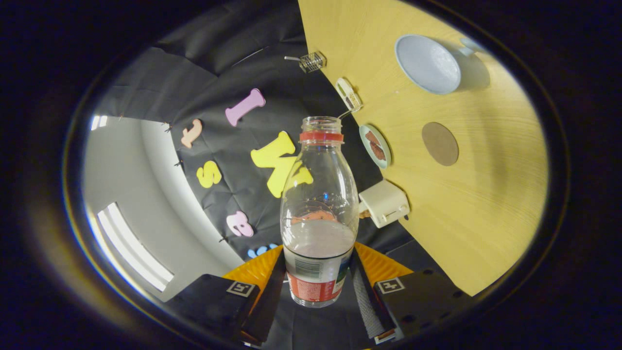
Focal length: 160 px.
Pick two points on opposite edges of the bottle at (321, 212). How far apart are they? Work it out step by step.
True span ≈ 5.2 cm
Edges: (280, 212), (357, 212)
Span in the image = 357 - 280 = 77 px
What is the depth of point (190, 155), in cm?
88.6
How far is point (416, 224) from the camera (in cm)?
54.1
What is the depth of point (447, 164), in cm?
23.6
